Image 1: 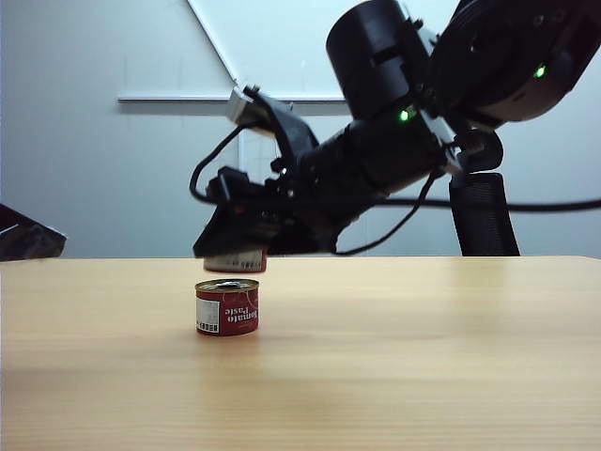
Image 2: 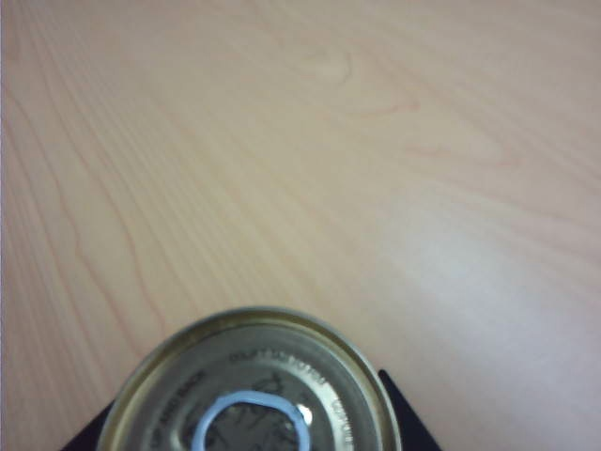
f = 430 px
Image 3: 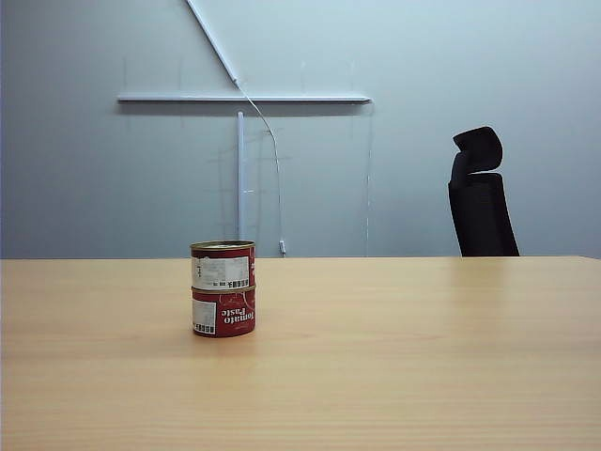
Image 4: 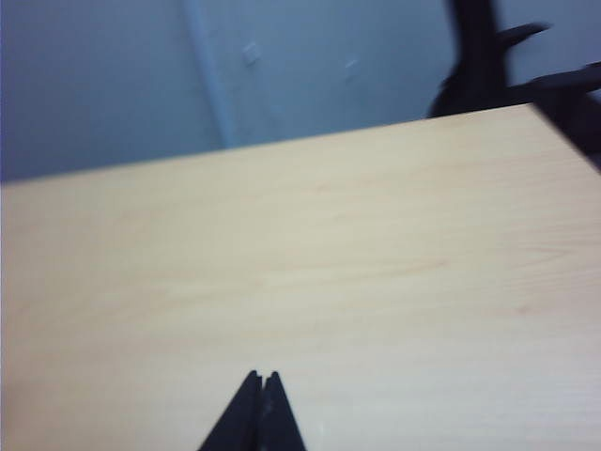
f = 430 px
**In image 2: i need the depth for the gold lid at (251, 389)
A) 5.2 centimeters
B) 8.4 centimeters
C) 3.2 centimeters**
B) 8.4 centimeters

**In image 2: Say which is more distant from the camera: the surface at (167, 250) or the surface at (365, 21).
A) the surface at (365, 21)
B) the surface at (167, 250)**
A) the surface at (365, 21)

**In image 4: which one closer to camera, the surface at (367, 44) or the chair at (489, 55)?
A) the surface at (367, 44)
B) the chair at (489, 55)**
B) the chair at (489, 55)

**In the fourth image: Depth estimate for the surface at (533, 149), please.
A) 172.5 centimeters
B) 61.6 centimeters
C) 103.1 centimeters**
B) 61.6 centimeters

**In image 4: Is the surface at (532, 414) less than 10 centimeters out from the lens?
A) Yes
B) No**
B) No

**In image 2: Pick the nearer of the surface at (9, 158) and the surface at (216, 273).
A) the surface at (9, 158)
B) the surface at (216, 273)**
B) the surface at (216, 273)

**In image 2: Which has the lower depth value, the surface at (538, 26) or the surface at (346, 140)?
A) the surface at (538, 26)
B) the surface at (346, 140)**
B) the surface at (346, 140)

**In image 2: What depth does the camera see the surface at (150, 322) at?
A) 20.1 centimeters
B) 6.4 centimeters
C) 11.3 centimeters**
A) 20.1 centimeters

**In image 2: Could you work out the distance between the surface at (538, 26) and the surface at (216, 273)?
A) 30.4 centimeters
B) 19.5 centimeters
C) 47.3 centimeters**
A) 30.4 centimeters

